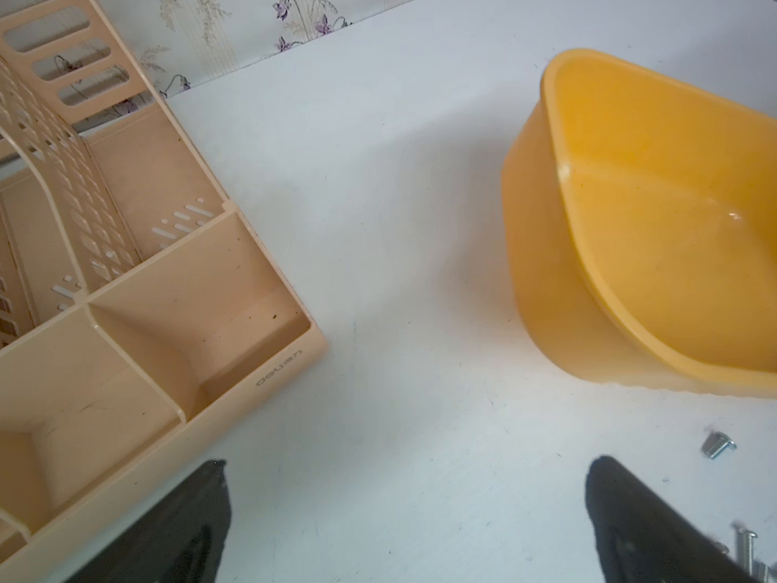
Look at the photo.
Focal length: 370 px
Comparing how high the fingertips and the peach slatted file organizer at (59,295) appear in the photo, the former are lower.
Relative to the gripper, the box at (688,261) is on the right.
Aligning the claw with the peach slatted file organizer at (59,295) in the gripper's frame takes 27 cm left and 6 cm down.
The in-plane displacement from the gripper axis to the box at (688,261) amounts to 21 cm right and 3 cm down.
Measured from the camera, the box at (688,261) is 28 cm away.
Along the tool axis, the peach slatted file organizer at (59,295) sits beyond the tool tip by 18 cm.
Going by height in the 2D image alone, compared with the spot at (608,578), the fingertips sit higher.
